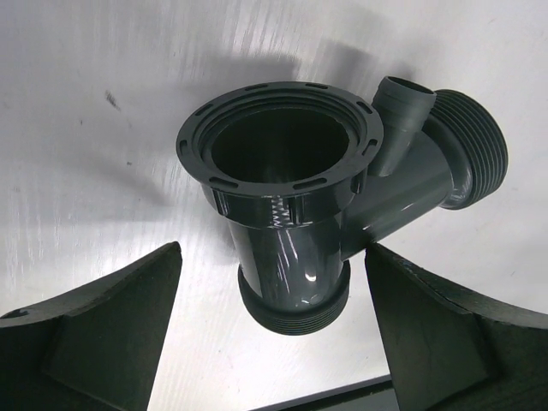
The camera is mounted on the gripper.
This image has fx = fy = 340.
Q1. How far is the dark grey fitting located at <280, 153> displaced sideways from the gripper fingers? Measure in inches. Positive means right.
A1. +0.2

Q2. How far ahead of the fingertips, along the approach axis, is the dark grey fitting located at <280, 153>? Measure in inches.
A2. 0.8

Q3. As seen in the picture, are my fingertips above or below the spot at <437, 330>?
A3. above

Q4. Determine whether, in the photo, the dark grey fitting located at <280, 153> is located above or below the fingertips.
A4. above

